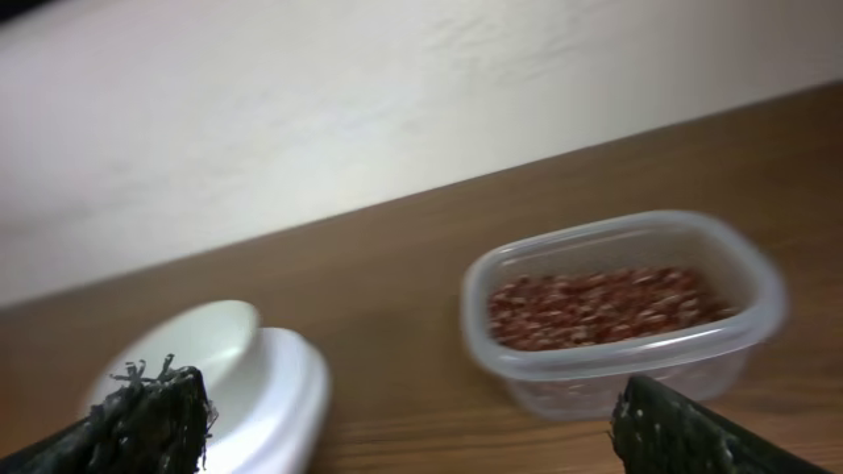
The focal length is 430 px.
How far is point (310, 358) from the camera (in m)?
0.34
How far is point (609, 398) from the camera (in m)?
0.24
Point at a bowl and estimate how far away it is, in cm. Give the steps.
Position in the image: (567, 382)
Endpoints: (466, 342), (782, 287)
Apparent size = √((782 - 466)² + (342 - 287)²) = 321 px
Real size ≈ 16.1 cm
Depth = focal length · real size / apparent size = 430 · 16.1 / 321 = 21.6 cm
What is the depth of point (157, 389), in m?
0.08
